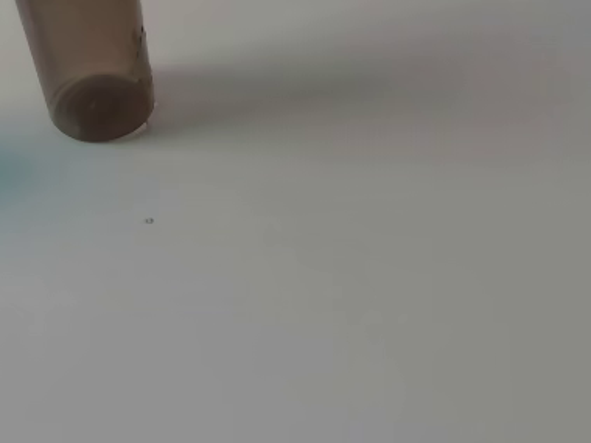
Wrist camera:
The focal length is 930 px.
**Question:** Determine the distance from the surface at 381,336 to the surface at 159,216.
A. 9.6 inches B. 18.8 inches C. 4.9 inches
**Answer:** C. 4.9 inches

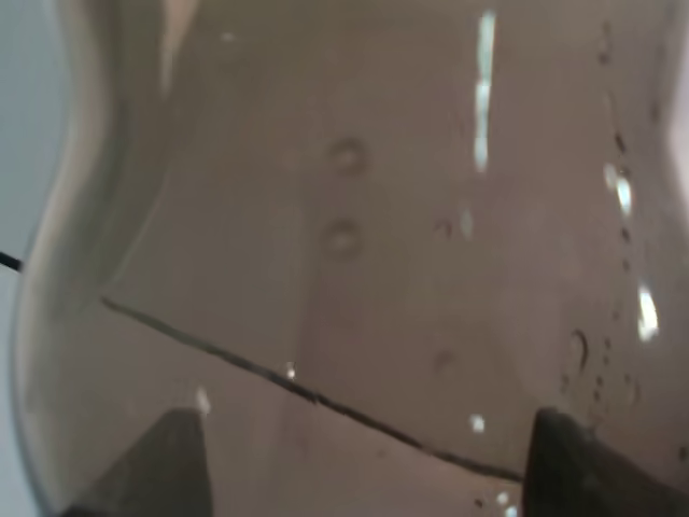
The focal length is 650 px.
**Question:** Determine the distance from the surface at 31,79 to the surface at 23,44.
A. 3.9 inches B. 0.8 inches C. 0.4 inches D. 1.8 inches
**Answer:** B. 0.8 inches

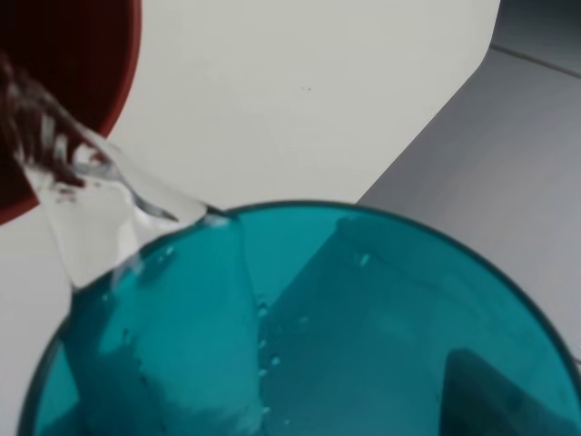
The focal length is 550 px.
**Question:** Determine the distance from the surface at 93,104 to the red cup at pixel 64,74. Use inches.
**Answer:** 0.6 inches

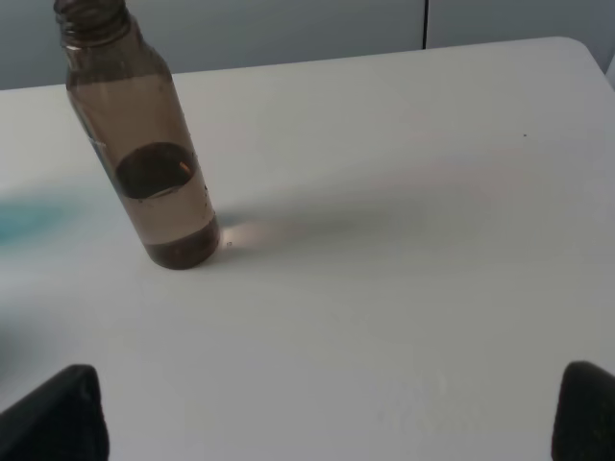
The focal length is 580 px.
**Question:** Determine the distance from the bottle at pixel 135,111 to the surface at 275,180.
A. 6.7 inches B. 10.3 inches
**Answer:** A. 6.7 inches

